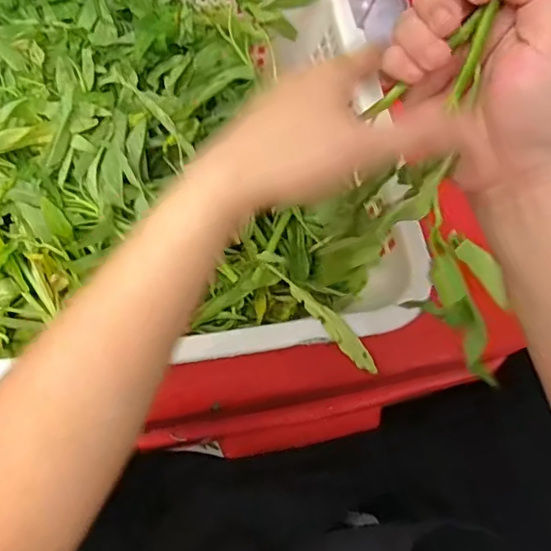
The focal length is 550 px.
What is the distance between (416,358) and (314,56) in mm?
295

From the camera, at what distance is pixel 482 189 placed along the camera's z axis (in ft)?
0.968

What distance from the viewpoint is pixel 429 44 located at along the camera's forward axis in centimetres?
26.7

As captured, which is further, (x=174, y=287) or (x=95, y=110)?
(x=95, y=110)

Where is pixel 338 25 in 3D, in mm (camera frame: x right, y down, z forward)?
(53, -220, 482)

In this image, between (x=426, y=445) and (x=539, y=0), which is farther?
(x=426, y=445)

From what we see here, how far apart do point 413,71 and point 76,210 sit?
235 millimetres

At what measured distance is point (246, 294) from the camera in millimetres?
429

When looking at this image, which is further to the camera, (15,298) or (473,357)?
(15,298)

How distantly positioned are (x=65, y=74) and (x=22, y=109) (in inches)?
2.01

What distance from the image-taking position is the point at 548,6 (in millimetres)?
253

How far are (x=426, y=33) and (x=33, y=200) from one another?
0.264m

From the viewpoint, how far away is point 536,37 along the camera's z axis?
25.9cm

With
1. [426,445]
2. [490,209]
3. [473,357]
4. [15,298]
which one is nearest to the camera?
[490,209]

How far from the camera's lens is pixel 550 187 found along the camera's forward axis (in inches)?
10.90

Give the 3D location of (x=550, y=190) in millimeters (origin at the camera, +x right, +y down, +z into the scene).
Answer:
(128, -41, 278)

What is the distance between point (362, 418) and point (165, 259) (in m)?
0.390

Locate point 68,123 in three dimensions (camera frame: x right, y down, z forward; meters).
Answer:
(-0.147, -0.108, 0.369)

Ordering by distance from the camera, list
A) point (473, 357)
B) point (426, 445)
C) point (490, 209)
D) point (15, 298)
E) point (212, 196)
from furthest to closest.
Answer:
point (426, 445)
point (15, 298)
point (473, 357)
point (490, 209)
point (212, 196)

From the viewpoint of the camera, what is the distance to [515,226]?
0.970 feet

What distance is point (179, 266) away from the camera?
0.794 ft

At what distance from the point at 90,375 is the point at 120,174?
18.7 centimetres

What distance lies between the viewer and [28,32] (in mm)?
396
